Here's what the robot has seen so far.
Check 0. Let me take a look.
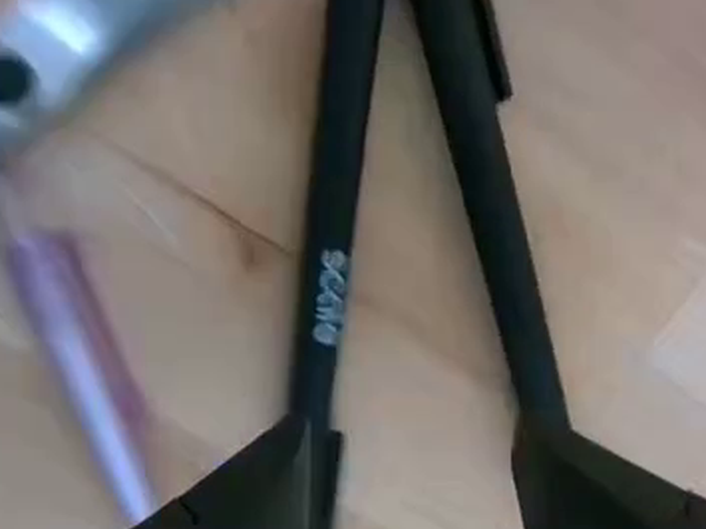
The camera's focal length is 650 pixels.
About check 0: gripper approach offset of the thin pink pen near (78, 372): 2.7 cm
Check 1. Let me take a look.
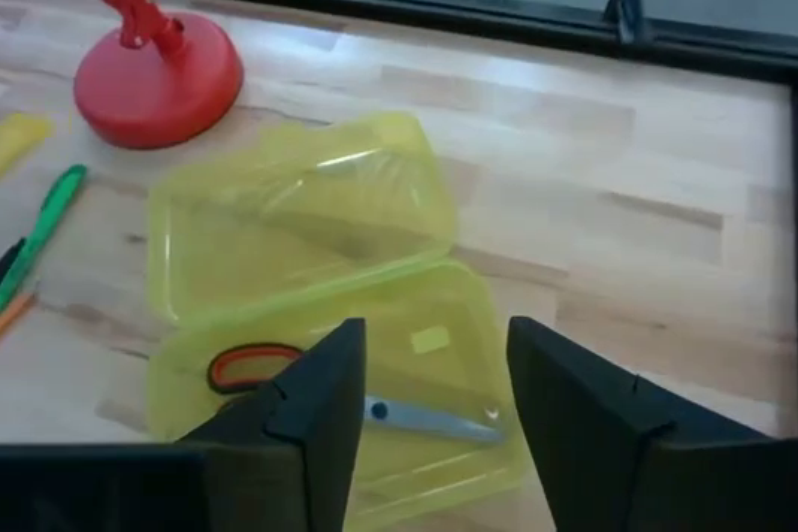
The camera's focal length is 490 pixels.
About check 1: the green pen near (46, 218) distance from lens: 39.7 cm
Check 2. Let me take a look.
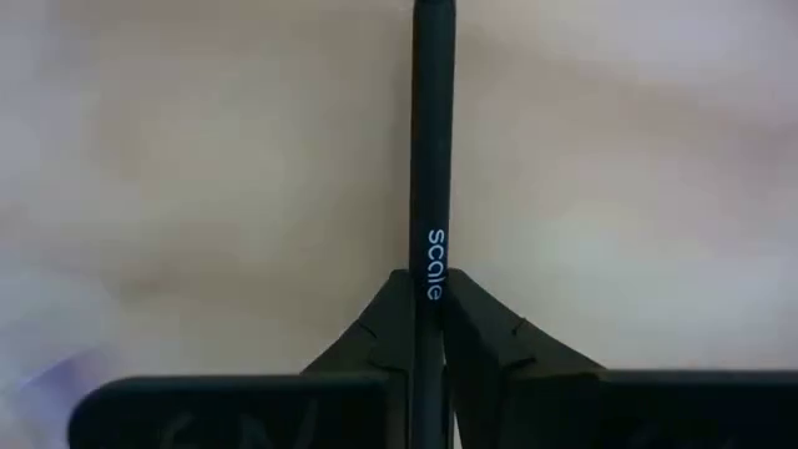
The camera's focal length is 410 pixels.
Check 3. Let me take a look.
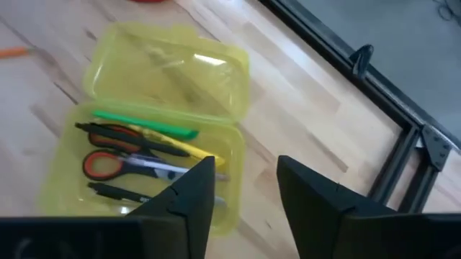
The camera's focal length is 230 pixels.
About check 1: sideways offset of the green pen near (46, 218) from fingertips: left 30.4 cm
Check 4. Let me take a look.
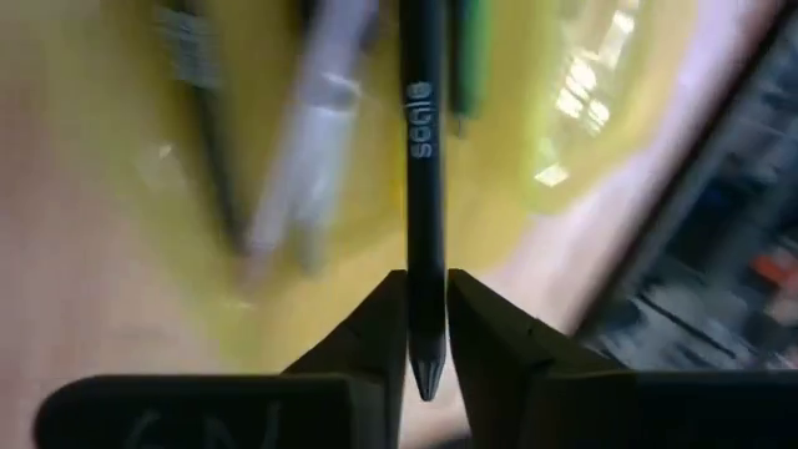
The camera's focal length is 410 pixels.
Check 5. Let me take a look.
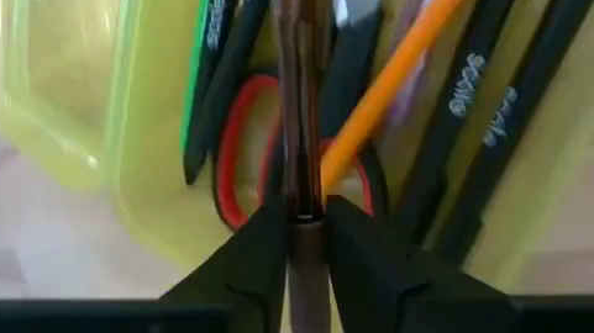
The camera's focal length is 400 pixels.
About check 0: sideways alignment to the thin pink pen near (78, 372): left 7.0 cm
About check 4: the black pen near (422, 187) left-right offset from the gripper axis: left 0.5 cm
